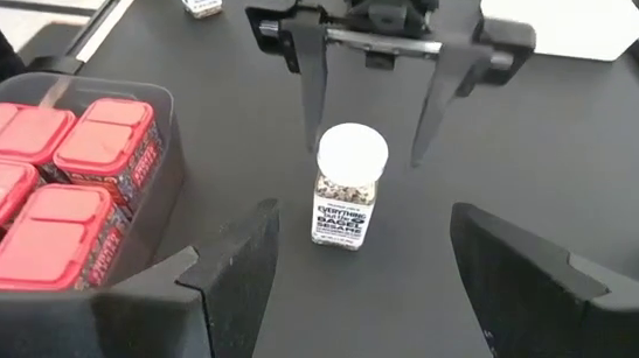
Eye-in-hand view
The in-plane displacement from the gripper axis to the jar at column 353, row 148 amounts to 0.2 centimetres right and 3.1 centimetres down.
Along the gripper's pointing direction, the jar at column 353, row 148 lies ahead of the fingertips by 13.7 centimetres.
